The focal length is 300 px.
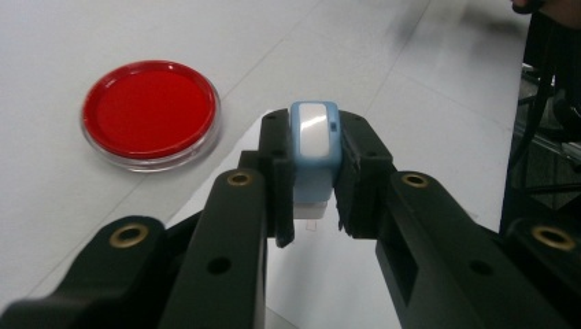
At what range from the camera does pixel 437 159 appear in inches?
8.26

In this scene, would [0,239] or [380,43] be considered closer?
[0,239]

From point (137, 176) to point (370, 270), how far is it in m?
0.142

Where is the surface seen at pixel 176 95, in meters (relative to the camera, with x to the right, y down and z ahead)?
(-0.072, -0.044, 0.187)

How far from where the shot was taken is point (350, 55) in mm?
254

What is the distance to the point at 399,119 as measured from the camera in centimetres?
22.4

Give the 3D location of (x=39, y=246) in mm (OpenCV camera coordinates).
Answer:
(-123, 40, 144)

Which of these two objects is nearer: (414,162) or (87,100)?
(87,100)

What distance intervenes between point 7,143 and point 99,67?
7.2cm

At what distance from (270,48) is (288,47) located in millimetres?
15

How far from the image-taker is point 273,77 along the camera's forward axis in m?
0.227

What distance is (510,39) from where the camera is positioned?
30.4 cm

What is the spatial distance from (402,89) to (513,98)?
0.104 m

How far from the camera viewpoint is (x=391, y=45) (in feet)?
0.884

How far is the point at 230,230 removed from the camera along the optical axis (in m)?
0.061

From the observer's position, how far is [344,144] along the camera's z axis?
0.096 metres

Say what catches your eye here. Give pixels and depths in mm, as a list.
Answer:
- small blue-and-white stamp-like block [314, 147]: 97 mm

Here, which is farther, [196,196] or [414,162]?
[414,162]
